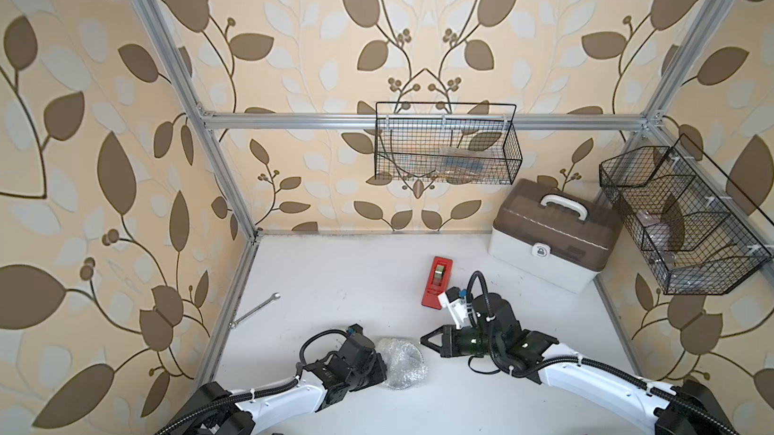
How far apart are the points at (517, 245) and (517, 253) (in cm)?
2.4
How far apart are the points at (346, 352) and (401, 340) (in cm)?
23.0
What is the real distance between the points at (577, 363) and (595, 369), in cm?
2.5
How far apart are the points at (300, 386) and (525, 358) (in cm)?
38.2
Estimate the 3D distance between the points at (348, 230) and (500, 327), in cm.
77.5
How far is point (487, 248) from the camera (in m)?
1.15
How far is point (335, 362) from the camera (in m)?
0.69
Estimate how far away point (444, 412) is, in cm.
84.4
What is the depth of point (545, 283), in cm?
108.5
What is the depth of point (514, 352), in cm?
61.2
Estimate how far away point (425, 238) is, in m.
1.22
